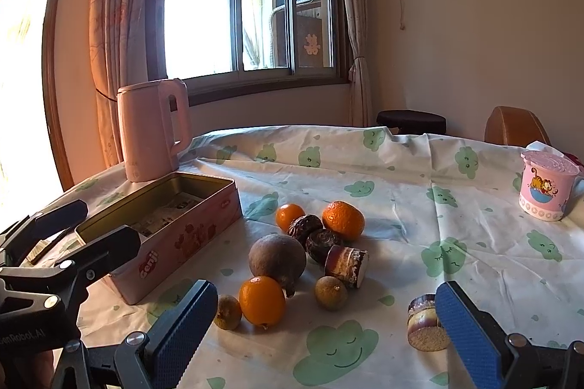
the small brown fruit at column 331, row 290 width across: 2.7 centimetres
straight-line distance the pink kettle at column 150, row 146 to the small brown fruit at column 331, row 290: 50.5 centimetres
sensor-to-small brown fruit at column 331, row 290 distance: 19.4 centimetres
